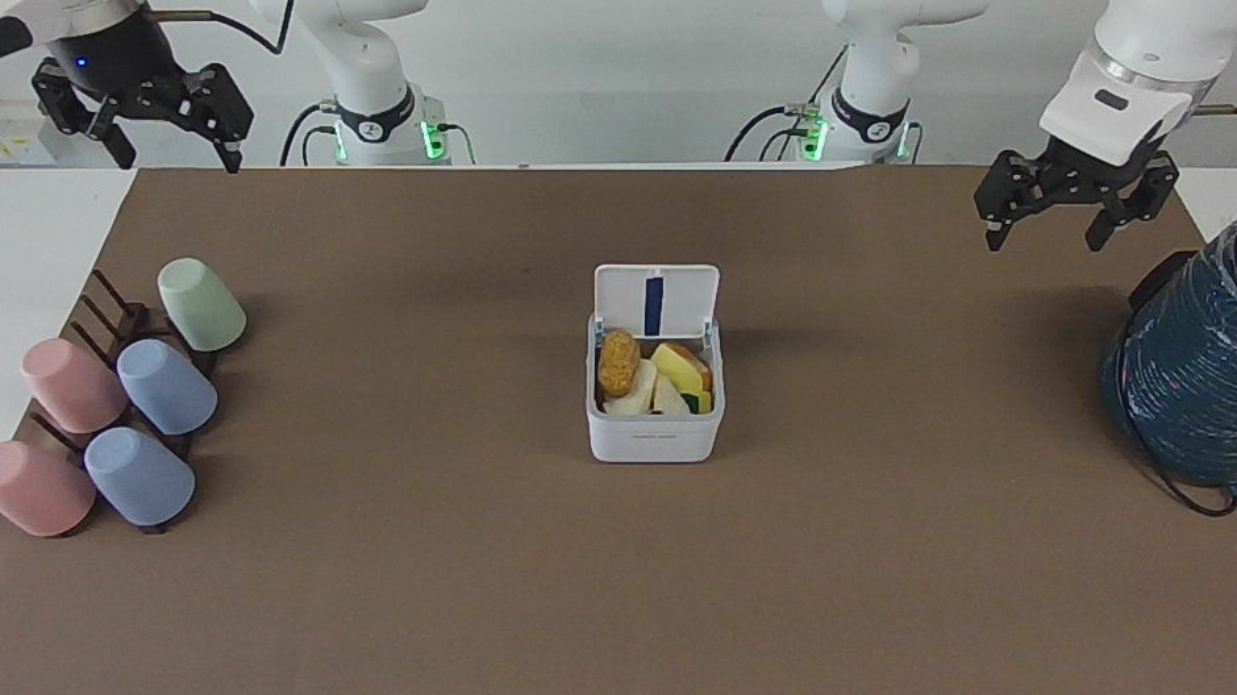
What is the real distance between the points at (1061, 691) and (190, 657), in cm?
88.2
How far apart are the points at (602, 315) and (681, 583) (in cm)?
30.7
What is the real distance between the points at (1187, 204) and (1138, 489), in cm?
52.2
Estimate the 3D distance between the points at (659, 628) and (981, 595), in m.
0.348
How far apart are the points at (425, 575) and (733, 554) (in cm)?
33.6
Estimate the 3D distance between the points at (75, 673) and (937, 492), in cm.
93.3
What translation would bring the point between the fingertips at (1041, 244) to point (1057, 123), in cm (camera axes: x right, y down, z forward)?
-8.0, -6.7, -17.9
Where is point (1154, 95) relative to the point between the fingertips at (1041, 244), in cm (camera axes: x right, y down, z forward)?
-1.9, -8.3, -19.1
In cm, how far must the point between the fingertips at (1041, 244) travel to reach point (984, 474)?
32.6
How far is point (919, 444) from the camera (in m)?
0.976
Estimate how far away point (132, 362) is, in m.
0.876
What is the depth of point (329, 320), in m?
1.065
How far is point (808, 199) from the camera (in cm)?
121.7
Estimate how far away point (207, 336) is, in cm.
99.5
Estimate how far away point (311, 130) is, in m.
1.402
